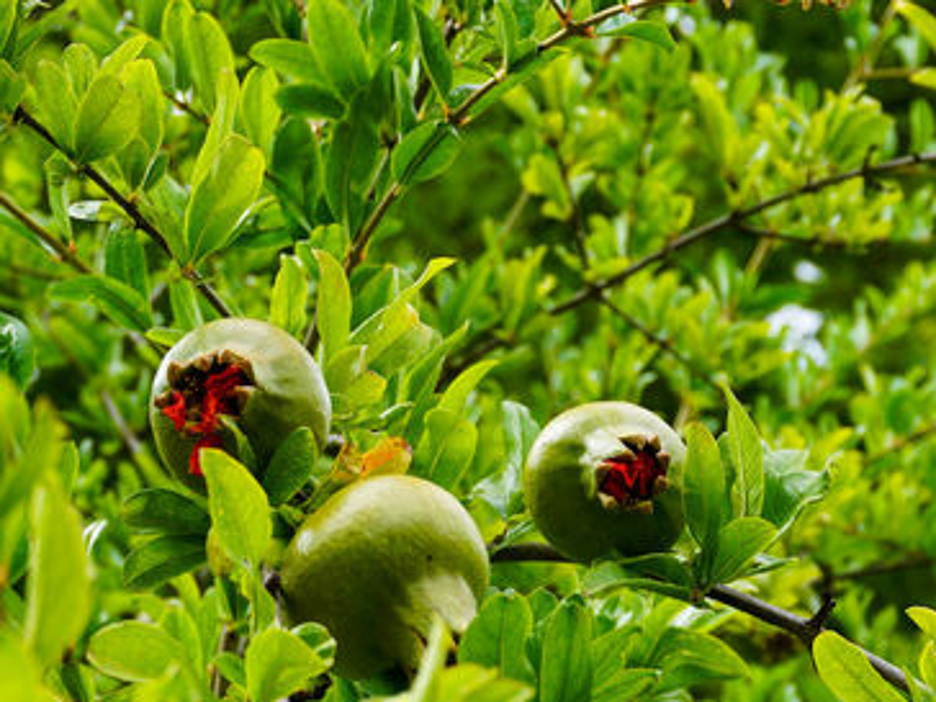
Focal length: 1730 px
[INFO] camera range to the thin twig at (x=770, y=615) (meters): 0.562
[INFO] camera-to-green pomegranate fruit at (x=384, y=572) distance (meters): 0.511
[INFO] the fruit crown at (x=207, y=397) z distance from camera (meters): 0.536
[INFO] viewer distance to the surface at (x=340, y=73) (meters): 0.624
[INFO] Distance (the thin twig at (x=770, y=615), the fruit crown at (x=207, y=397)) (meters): 0.192
